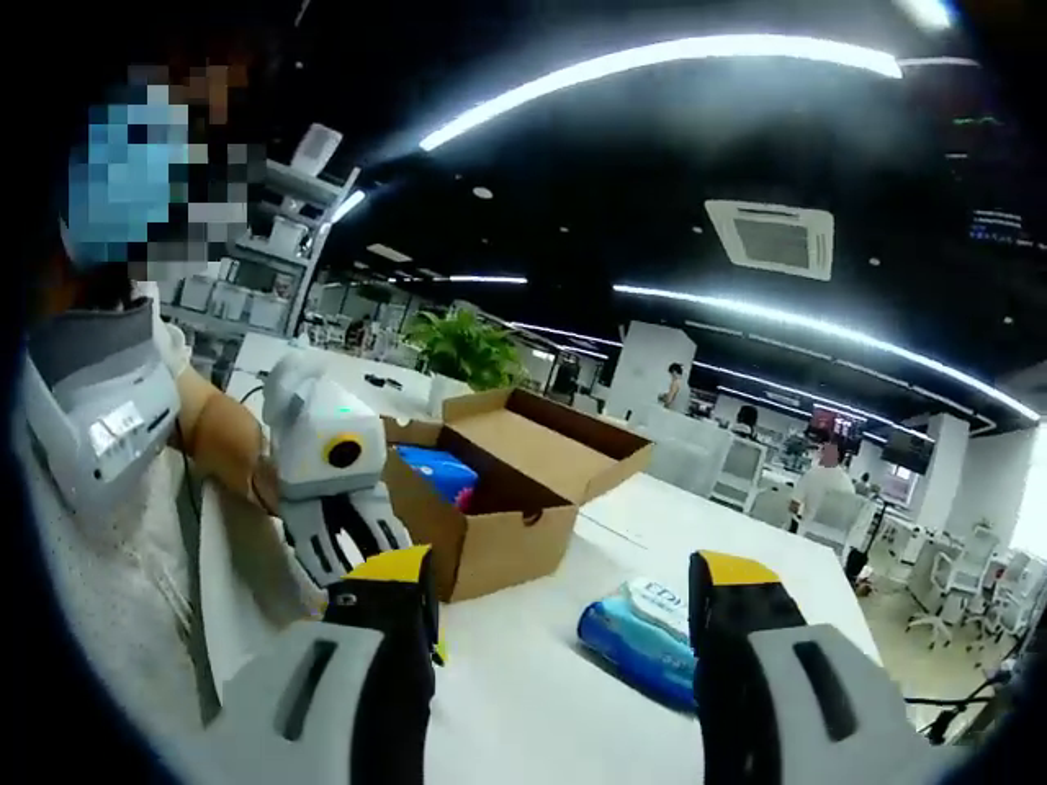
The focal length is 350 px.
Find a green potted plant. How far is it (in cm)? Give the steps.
Position in the image: (470, 355)
Opposite edges: (426, 364), (510, 337)
Apparent size = √((510 - 426)² + (364 - 337)²) = 88 px
Actual size ≈ 26.0 cm
Depth = focal length × actual size / apparent size = 350 × 26.0 / 88 = 103.4 cm
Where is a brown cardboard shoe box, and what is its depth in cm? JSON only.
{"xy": [543, 457], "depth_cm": 46.7}
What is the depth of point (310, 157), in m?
1.552
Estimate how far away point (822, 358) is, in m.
3.937
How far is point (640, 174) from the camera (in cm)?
213.1
